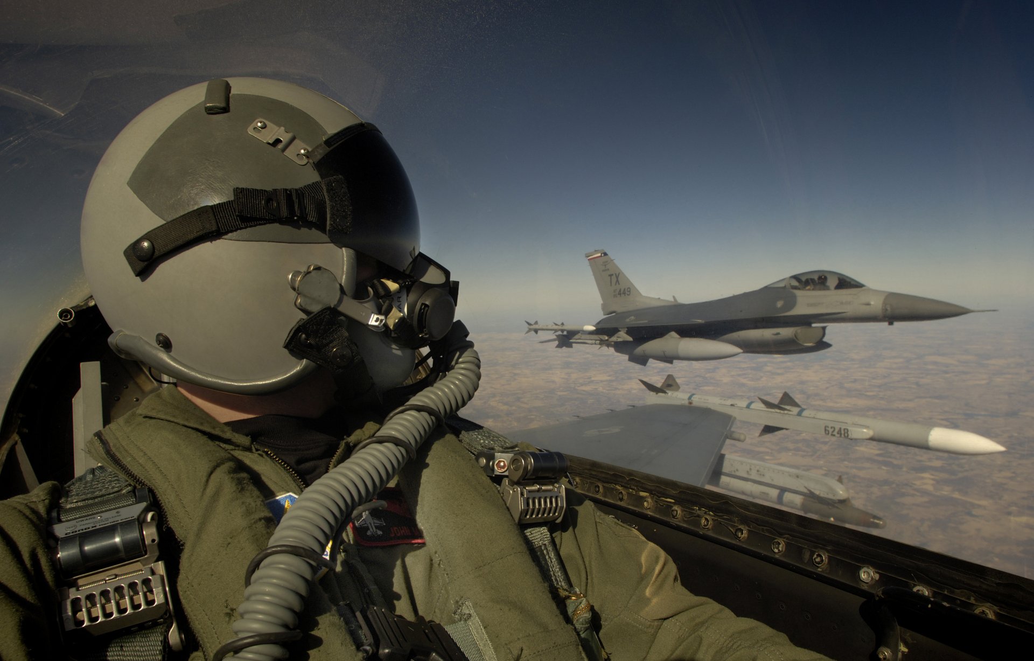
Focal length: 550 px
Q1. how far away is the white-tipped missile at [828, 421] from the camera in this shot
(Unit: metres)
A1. 4.502 m

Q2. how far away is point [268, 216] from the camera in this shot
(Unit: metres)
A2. 0.998 m

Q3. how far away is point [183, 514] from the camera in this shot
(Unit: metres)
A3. 0.918 m

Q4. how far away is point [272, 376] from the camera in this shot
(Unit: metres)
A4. 1.033 m

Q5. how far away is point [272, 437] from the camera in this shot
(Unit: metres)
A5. 1.064 m

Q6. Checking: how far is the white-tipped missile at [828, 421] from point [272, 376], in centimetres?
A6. 462.6 cm

